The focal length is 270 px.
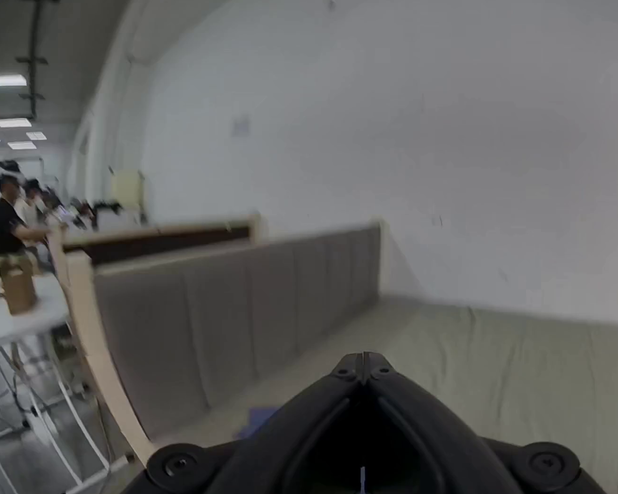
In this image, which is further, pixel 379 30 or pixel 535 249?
pixel 379 30

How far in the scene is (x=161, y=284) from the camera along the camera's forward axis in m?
0.431

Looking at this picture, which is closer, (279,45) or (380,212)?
(380,212)

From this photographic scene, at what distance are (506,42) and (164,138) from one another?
10.459ft

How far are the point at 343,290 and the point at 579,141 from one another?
1.193 meters

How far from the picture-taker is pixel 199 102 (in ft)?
7.140

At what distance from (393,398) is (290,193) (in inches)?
61.71

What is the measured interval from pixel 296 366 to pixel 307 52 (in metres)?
1.726

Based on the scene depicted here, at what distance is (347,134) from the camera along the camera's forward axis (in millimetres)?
1322

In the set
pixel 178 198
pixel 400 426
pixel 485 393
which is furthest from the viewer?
pixel 178 198

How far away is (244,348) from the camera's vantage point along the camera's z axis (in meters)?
0.597

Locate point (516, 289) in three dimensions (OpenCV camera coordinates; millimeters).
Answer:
(890, 191, 915)

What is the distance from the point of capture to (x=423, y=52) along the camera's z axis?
1.023m

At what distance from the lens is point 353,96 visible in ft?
4.204

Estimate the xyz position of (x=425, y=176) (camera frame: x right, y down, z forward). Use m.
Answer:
(0.523, -0.326, 1.111)

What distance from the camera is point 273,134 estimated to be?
1.634m

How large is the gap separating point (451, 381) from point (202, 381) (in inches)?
23.71

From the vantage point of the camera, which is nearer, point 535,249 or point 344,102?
point 535,249

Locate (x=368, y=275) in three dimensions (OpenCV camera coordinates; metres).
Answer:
(0.258, 0.123, 1.143)

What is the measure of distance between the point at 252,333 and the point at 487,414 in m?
0.578

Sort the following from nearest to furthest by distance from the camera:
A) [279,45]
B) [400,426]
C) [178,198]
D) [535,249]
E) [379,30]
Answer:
1. [400,426]
2. [535,249]
3. [379,30]
4. [279,45]
5. [178,198]

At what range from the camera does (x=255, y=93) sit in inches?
67.49

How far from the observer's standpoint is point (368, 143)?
1259 mm
